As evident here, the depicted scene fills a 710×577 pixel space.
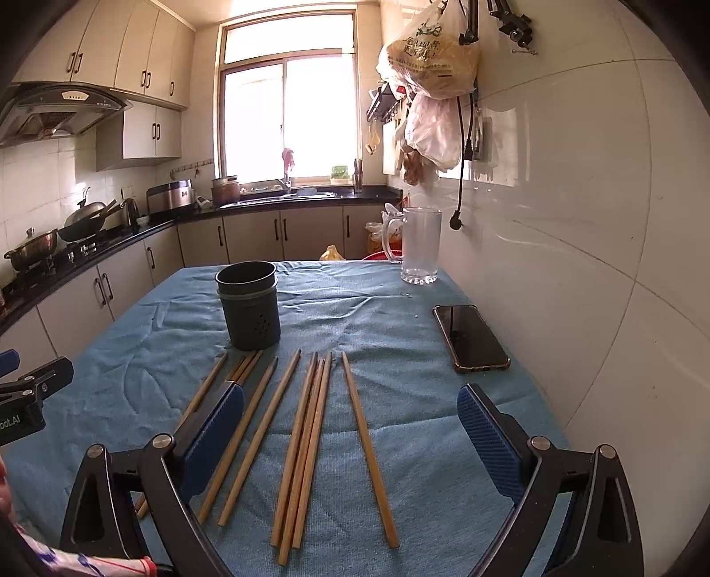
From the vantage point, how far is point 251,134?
1778 mm

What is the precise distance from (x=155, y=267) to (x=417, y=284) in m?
1.466

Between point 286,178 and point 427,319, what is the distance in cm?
172.8

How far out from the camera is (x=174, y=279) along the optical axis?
0.597 meters

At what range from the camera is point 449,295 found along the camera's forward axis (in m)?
0.504

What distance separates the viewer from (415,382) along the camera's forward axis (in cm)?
29.9

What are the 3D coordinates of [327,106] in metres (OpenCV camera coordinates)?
(-0.181, -1.565, 1.703)

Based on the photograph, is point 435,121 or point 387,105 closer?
point 435,121

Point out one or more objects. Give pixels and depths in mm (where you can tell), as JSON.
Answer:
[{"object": "clear glass mug", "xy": [420, 249]}, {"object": "worktop", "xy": [400, 284], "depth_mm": 550}, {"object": "black smartphone", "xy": [471, 337], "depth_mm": 360}]

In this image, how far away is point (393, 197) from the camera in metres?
1.469

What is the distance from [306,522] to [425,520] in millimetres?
89

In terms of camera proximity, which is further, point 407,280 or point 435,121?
point 435,121

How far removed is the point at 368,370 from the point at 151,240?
5.001ft

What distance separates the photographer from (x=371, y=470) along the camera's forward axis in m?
0.197

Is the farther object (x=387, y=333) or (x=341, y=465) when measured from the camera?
(x=387, y=333)

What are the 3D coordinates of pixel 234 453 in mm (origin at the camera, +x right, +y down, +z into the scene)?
(-106, 134, 207)

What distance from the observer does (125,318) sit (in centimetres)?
42.0

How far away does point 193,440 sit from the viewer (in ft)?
0.218
